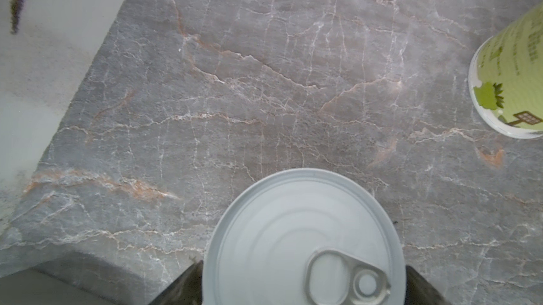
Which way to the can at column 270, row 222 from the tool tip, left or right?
That's left.
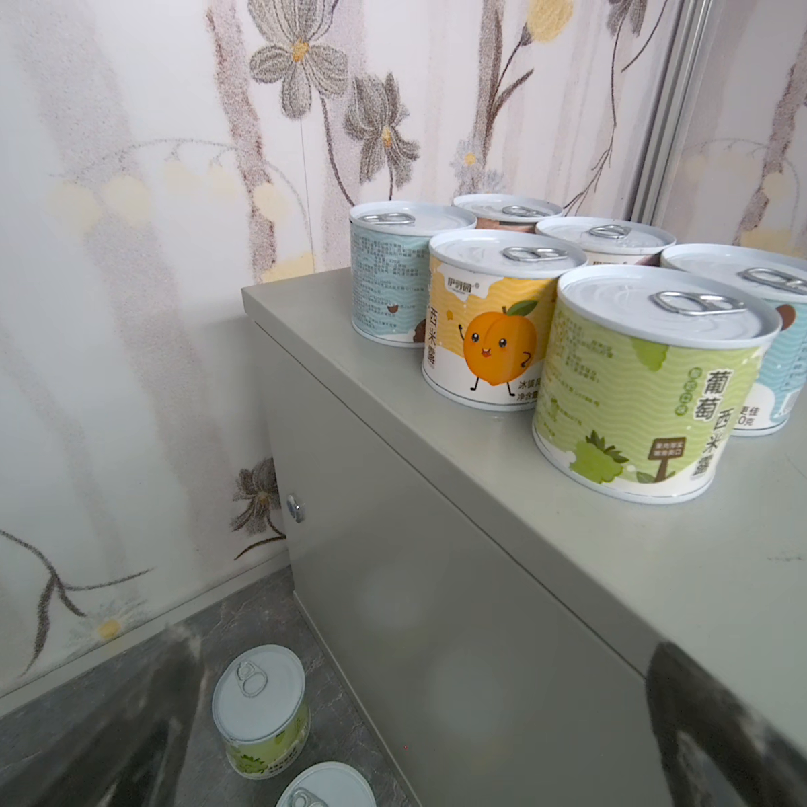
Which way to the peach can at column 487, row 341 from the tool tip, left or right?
That's right.
